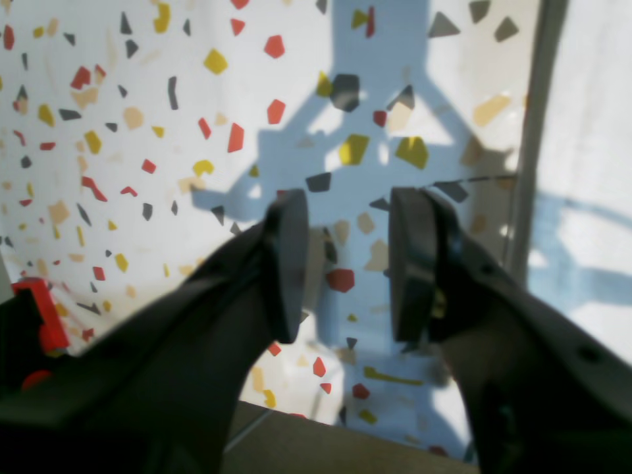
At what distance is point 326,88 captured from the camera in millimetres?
145

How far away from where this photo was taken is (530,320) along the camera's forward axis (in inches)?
2.47

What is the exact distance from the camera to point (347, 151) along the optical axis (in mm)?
149

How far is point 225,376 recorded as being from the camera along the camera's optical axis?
0.272ft

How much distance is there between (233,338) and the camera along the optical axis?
85 millimetres

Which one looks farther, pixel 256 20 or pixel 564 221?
pixel 256 20

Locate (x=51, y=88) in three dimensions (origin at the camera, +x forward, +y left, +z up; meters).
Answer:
(0.218, 0.147, 0.083)

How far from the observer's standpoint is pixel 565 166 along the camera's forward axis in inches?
4.44

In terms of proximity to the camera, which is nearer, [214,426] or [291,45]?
[214,426]

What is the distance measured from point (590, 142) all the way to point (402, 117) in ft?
0.211

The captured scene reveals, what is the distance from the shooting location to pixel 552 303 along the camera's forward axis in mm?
126

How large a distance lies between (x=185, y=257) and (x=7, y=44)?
0.160 meters

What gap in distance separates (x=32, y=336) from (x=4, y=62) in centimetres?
18.7

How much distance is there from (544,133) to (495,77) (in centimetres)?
2.5

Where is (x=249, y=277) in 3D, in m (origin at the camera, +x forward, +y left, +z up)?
(0.088, 0.016, -0.010)

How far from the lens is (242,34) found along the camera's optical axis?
0.155m

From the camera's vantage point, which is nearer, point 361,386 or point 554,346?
point 554,346

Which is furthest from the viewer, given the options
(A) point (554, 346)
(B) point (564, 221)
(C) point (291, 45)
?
(C) point (291, 45)

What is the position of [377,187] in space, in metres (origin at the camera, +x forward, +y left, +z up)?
(0.147, -0.026, 0.021)

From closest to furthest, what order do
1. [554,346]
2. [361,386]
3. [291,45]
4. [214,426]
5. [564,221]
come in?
[554,346] → [214,426] → [564,221] → [291,45] → [361,386]

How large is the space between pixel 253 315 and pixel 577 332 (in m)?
0.072

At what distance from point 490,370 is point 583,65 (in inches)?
3.92

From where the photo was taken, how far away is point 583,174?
11.1cm
